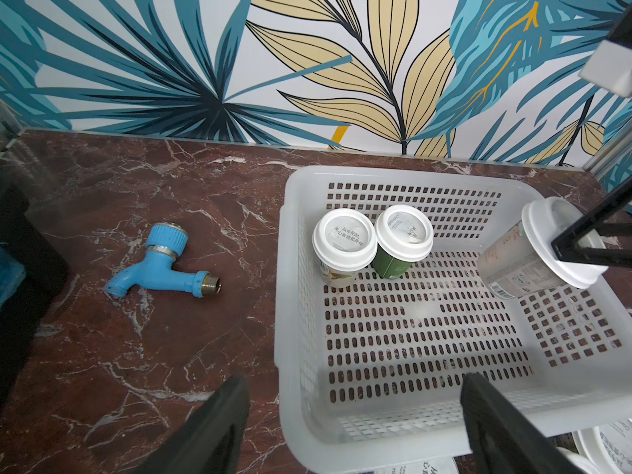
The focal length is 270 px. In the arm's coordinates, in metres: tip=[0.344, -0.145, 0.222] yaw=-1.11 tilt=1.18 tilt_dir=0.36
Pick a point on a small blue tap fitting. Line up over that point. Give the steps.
Small blue tap fitting: pixel (158, 268)
Going straight down, the gripper lands at: (315, 425)
Offset right in the picture ≈ -0.174 m
Offset up in the picture ≈ 0.137 m
Picture right, in the arm's axes = (cos(yaw), sin(yaw)) = (cos(-1.11), sin(-1.11)) = (0.445, -0.896)
Picture up, in the arm's axes = (-sin(yaw), cos(yaw)) = (0.896, 0.445)
Move = offset right × picture right + offset up × picture up = -0.174 × (0.445, -0.896) + 0.137 × (0.896, 0.445) = (0.045, 0.217) m
Target = tip + move = (0.344, -0.145) + (0.045, 0.217) = (0.389, 0.072) m
Distance to move = √(0.045² + 0.217²) = 0.222 m
Lined up to begin with (within 0.02 m)? 0.222 ≥ 0.02, so no
